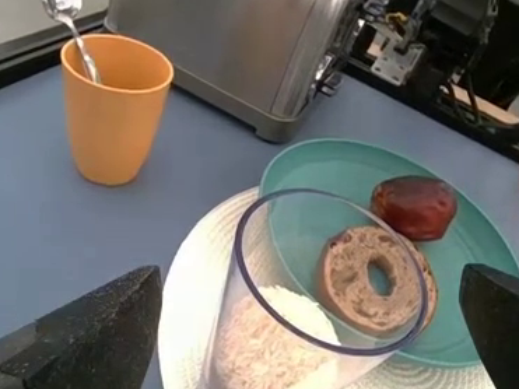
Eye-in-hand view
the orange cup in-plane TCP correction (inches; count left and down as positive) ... [4.7, -0.6]
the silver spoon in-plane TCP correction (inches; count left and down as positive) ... [6.0, -3.3]
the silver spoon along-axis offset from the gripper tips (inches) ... 10.0
